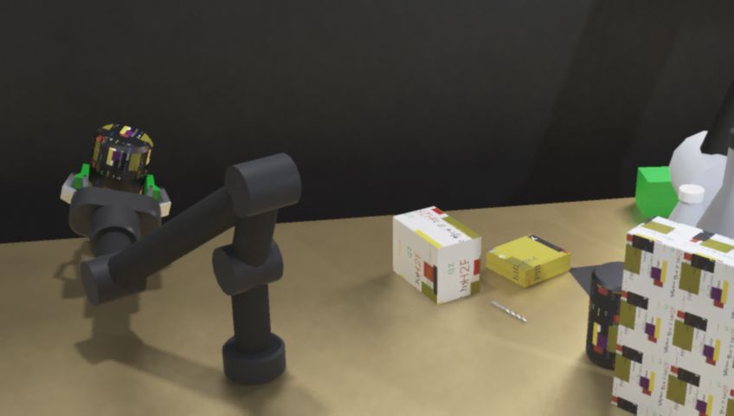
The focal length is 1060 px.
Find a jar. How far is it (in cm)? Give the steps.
Pixel: (119, 159)
Opposite edges: (92, 152), (148, 163)
Size in pixels = sqrt((148 - 92)**2 + (163 - 152)**2) = 57 px
True size ~ 7.8 cm
Distance from the camera = focal length * true size / size in pixels = 1060 * 7.8 / 57 = 145.1 cm
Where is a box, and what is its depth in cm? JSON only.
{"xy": [436, 254], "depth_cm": 138.0}
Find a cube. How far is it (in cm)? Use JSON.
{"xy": [655, 191], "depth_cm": 163.2}
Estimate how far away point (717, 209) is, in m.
1.15
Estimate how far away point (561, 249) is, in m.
1.49
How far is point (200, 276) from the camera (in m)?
1.49
